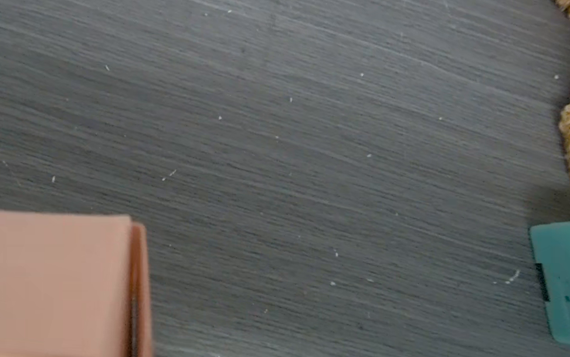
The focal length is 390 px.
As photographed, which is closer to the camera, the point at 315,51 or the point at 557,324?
the point at 315,51

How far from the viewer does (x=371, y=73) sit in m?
0.266

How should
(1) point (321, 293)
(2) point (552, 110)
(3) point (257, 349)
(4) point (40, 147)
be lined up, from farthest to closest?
(2) point (552, 110), (1) point (321, 293), (3) point (257, 349), (4) point (40, 147)

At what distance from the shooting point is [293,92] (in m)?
0.240

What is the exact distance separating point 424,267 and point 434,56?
12.3cm

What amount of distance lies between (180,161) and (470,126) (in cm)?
18.2

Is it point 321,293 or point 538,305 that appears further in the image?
point 538,305

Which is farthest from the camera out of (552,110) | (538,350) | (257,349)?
(552,110)

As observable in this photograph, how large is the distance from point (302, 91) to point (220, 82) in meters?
0.049

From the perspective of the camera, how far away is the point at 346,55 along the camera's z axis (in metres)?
0.261

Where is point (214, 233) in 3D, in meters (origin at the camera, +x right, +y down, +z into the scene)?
(-0.036, 0.027, 0.202)

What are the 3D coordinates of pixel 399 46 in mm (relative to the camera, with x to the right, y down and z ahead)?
(65, -77, 280)

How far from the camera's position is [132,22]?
0.667 feet

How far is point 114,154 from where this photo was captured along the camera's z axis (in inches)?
7.30

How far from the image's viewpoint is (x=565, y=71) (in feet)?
1.091

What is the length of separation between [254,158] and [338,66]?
7.9 centimetres

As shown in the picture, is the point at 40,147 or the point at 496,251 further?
the point at 496,251

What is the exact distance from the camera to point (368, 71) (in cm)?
26.5

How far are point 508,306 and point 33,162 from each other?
0.267 meters

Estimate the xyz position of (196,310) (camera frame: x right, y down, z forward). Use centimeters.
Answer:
(-4.3, 6.1, 19.1)

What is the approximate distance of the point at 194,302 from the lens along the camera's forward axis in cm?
19.1

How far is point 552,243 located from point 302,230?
0.142 m

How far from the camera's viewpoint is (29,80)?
0.172m
